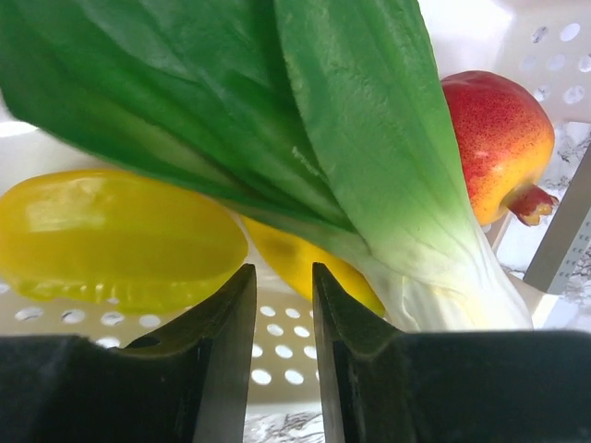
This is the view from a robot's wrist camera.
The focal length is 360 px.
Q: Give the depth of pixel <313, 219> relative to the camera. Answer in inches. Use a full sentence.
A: The depth of pixel <313, 219> is 5.1 in.
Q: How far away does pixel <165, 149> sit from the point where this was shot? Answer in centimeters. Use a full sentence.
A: The distance from the camera to pixel <165, 149> is 11.8 cm.
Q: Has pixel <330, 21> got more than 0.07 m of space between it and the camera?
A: Yes
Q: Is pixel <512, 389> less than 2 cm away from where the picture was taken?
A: No
